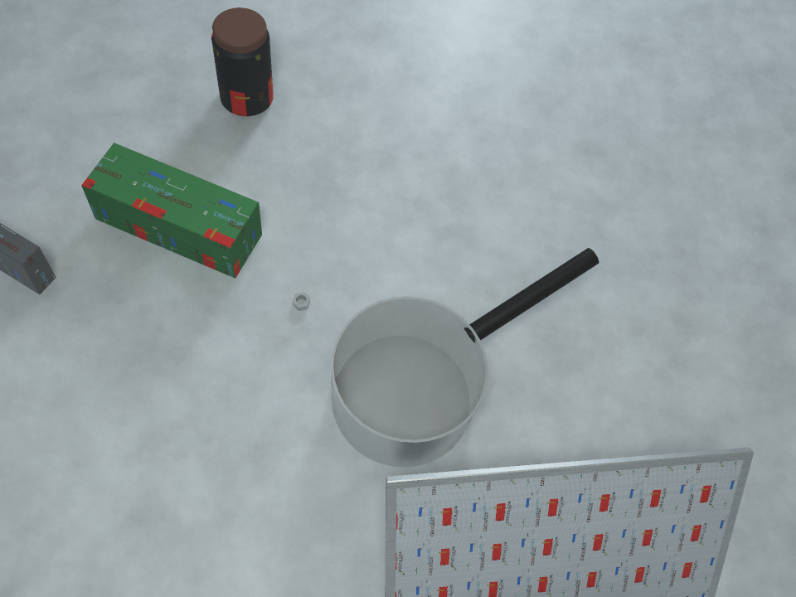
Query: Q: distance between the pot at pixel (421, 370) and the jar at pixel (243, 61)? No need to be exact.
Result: About 45 cm, straight-line.
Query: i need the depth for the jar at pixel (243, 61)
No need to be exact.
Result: I'd say 107 cm.
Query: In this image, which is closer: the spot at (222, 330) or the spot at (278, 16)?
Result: The spot at (222, 330) is closest.
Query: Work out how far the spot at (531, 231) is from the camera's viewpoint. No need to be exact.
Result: 112 cm from the camera.
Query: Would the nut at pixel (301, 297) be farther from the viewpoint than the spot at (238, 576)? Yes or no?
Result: Yes
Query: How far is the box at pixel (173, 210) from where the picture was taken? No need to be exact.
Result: 100 cm from the camera.
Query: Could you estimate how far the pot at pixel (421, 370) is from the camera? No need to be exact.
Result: Approximately 101 cm.
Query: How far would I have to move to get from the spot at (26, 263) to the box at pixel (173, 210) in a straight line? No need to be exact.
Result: About 17 cm, straight-line.
